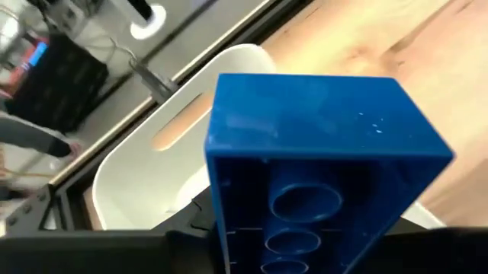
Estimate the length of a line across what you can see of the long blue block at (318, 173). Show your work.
Real span ~ 3.9 cm
Endpoints: (209, 173), (438, 173)
Apparent span = 438 - 209 = 229 px
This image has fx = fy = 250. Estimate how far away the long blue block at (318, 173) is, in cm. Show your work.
Depth = focal length * real span / apparent span = 250 * 3.9 / 229 = 4.3 cm
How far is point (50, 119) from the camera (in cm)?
152.4
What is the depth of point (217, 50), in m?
0.247
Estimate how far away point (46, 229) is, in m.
0.249
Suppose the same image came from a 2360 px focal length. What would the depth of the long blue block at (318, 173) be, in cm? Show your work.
Depth = focal length * real span / apparent span = 2360 * 3.9 / 229 = 40.2 cm
